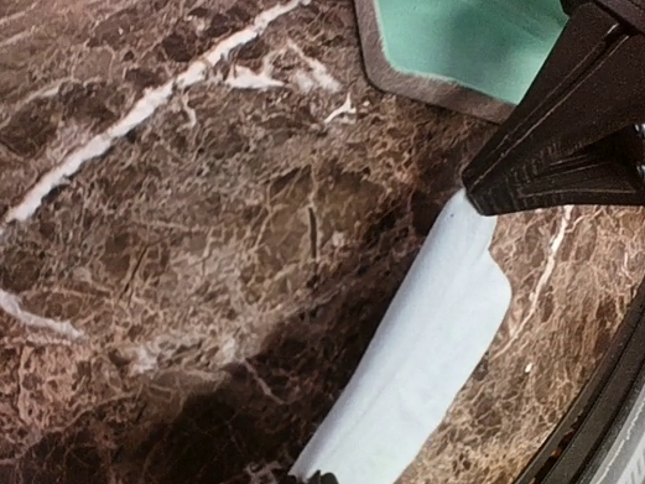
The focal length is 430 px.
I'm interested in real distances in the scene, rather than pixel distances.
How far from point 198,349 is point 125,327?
2.2cm

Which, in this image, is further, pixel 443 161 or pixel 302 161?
pixel 443 161

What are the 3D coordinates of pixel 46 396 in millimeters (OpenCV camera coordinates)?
(-77, 43, 96)

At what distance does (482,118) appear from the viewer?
187 mm

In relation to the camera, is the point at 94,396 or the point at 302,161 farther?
the point at 302,161

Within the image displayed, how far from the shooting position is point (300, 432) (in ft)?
0.41

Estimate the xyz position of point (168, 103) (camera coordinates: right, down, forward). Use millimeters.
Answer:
(-49, -46, 127)

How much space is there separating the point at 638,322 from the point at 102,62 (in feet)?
1.09

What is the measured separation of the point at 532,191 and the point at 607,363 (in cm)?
15.2

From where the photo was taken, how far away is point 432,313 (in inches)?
5.45

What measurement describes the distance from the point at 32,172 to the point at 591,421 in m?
0.28

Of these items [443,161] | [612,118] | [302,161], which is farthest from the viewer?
[443,161]

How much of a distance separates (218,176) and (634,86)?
0.13 metres

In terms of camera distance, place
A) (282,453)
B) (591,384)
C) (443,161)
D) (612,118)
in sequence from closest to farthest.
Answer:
(612,118)
(282,453)
(443,161)
(591,384)

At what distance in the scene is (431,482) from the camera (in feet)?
0.47

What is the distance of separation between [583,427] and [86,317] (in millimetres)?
242

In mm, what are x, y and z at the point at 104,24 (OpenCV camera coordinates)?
(-75, -78, 122)

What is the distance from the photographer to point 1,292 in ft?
0.31

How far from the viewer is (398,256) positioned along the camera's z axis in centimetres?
15.3

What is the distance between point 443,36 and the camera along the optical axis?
182 mm

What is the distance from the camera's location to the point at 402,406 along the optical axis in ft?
0.44

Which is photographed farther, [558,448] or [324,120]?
[558,448]

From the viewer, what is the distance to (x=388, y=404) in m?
0.13
